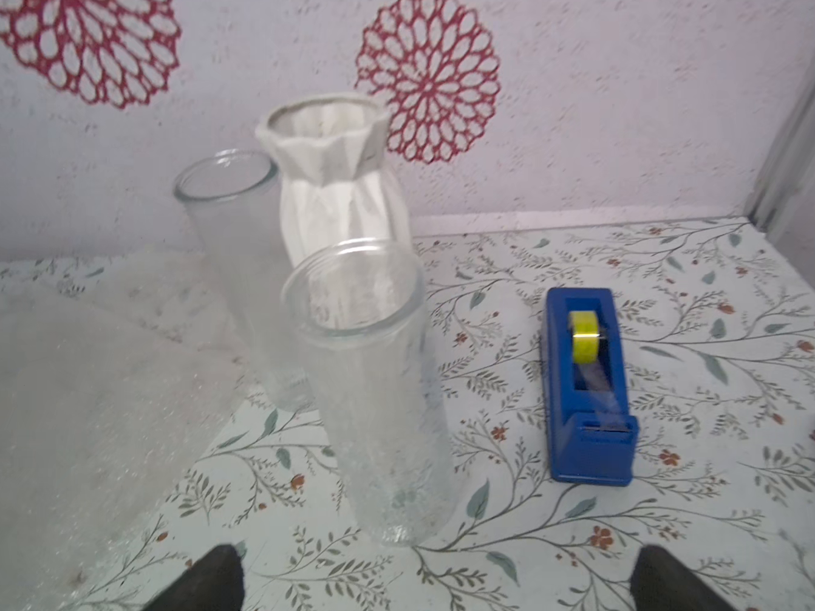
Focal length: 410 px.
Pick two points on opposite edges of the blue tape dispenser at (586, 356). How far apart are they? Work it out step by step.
Real size ≈ 15.7 cm
Endpoints: (581, 288), (597, 483)
Size in the image = √((597 - 581)² + (483 - 288)²) = 196 px
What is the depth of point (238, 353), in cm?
44.4
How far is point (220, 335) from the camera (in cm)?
46.2
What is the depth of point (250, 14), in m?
0.433
